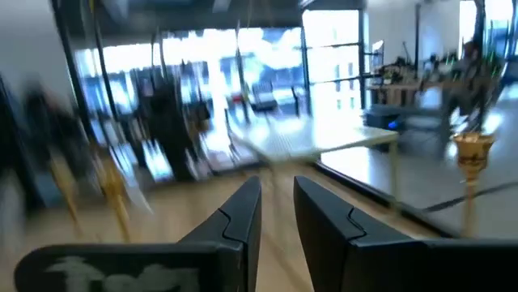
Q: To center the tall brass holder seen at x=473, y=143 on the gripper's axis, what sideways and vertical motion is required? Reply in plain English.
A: It's 0.179 meters right and 0.024 meters down in the gripper's frame.
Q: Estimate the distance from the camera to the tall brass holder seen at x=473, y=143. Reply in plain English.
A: It's roughly 0.229 meters from the lens.
